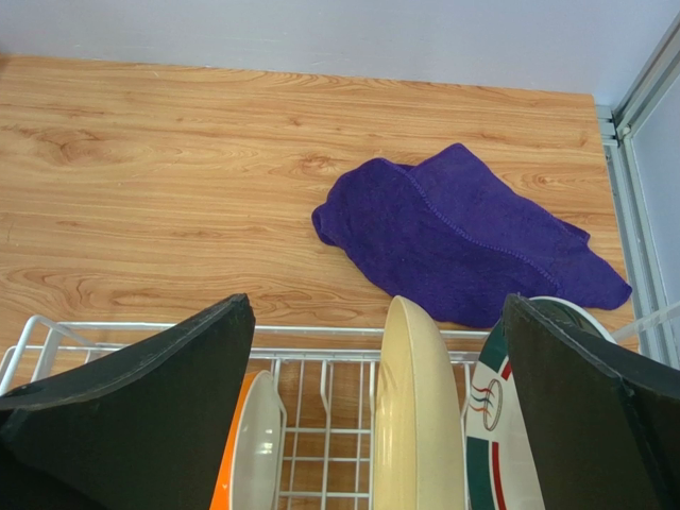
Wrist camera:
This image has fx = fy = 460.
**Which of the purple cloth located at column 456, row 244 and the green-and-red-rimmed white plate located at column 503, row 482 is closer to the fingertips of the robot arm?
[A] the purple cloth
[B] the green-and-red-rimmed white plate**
B

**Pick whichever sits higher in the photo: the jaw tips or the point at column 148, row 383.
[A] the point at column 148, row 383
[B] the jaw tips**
B

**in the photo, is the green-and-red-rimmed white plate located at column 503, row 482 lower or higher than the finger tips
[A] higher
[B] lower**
B

